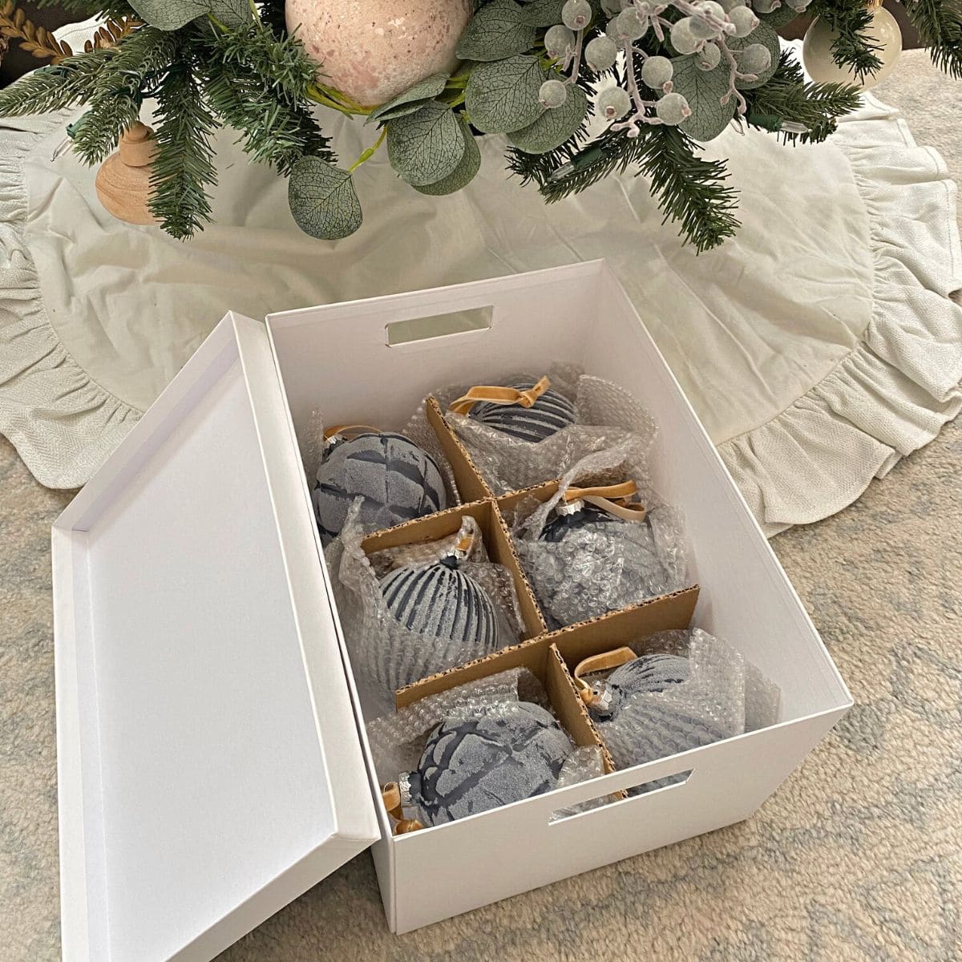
Operator: Which would be longer on a tape measure, the blue and gray bauble at pixel column 486, row 763 or the wooden ornament at pixel column 129, row 177?
Robot: I'd go with the blue and gray bauble.
Operator: Can u tell how long the handle cutout in box at pixel column 620, row 795 is
Robot: I'd say 103 mm.
Operator: For this image, determine the depth of the handle cutout in box at pixel column 620, row 795.
Robot: I'd estimate 965 mm.
Operator: Give an estimate of the overall length of the tan ribbon loop at pixel column 499, row 396.
Robot: It's 83 mm long.
